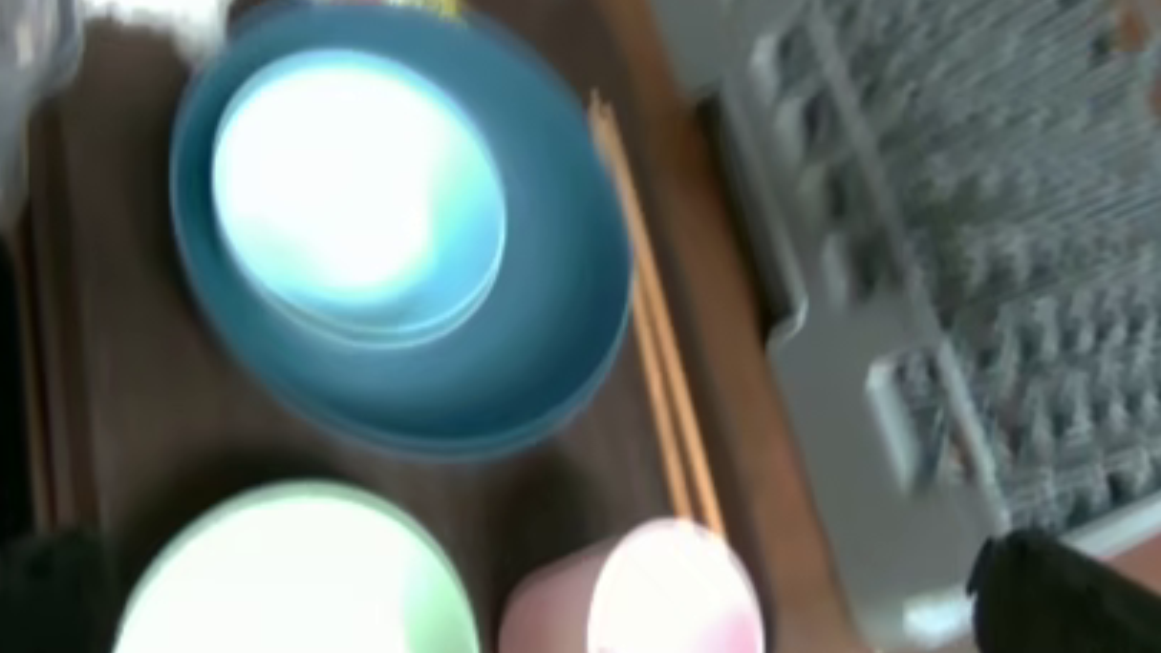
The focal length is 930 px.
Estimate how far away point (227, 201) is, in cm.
35.3
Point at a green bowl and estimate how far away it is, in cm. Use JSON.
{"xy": [302, 585], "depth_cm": 32.5}
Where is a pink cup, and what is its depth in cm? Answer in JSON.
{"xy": [634, 628], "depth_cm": 33.4}
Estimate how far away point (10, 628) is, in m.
0.07
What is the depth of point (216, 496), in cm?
33.7
